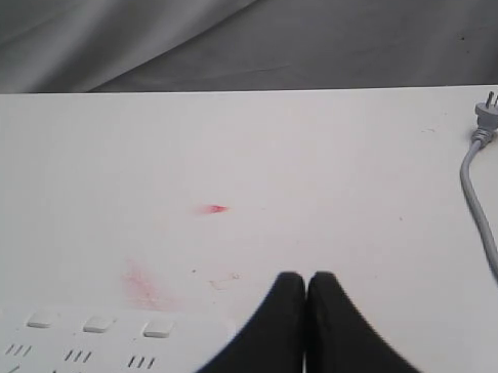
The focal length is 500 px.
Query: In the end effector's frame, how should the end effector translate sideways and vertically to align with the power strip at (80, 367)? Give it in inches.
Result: 5.1 inches left / 5.1 inches down
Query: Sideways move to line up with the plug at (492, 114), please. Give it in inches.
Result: 7.7 inches right
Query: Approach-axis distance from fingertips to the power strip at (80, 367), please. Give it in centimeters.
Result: 14.9 centimeters
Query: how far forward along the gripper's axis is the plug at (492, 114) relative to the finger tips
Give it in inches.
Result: 15.7 inches
